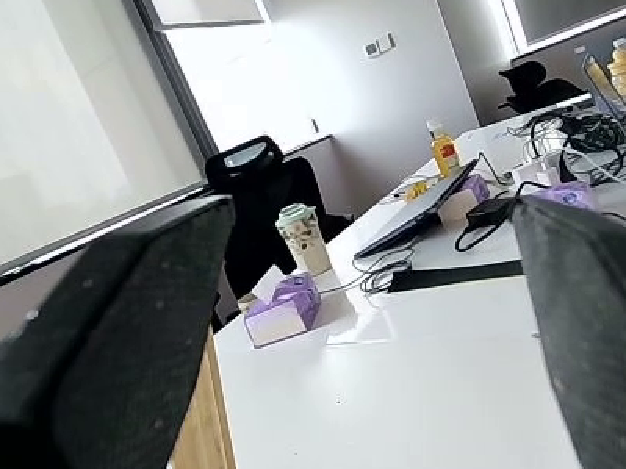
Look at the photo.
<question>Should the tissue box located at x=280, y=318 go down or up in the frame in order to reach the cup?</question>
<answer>up</answer>
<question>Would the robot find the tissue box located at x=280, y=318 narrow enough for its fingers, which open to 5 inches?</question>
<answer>yep</answer>
